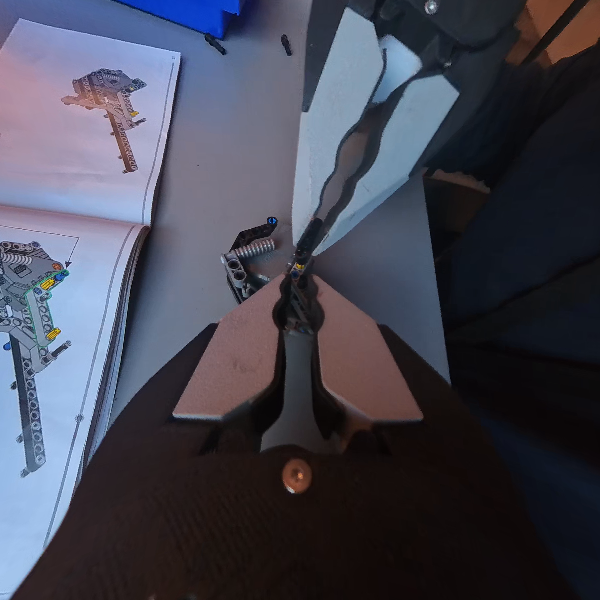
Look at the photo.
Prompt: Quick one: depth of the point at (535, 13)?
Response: About 267.4 cm.

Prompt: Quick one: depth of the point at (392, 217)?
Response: About 23.7 cm.

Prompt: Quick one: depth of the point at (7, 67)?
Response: About 19.3 cm.

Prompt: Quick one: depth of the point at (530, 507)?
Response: About 17.9 cm.

